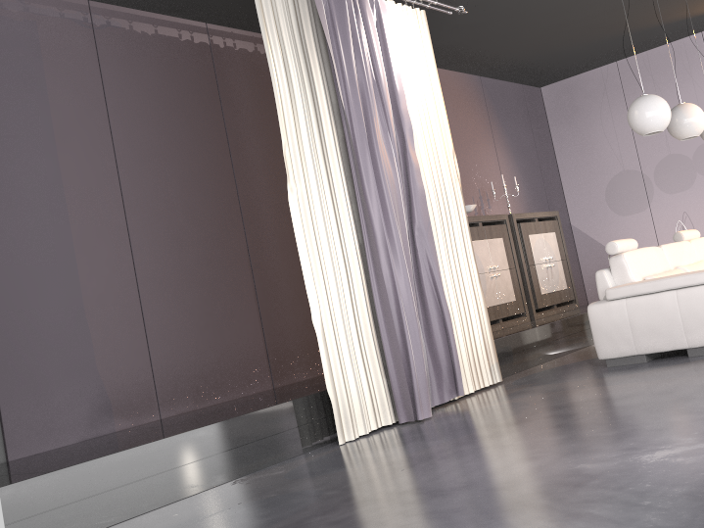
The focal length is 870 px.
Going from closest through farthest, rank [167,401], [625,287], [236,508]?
[236,508] → [167,401] → [625,287]

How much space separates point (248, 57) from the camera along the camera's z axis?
6619 millimetres

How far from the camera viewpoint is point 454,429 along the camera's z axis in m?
4.60

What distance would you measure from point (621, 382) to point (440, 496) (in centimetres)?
234

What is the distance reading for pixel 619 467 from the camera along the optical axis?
2991 millimetres

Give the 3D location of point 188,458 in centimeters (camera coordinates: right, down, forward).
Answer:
(-79, 94, 425)

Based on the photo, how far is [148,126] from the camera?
18.8 ft

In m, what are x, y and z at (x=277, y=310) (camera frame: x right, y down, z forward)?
(-0.54, 0.33, 6.35)

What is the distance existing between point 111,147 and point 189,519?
270cm

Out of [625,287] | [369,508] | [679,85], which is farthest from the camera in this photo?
[679,85]

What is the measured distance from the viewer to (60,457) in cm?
424

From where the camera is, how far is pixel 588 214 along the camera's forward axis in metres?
10.3

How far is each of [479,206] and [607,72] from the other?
264cm

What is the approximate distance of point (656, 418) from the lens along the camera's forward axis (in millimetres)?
3739

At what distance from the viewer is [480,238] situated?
796 centimetres

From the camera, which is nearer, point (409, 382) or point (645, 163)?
point (409, 382)

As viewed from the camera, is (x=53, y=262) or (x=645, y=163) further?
(x=645, y=163)

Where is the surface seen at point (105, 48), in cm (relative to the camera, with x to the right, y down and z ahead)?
(-159, -139, 559)

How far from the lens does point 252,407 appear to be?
4954mm

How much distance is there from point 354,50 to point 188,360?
7.39ft

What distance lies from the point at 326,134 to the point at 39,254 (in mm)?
1807

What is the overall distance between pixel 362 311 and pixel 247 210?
150 centimetres

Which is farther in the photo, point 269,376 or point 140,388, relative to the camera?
point 269,376
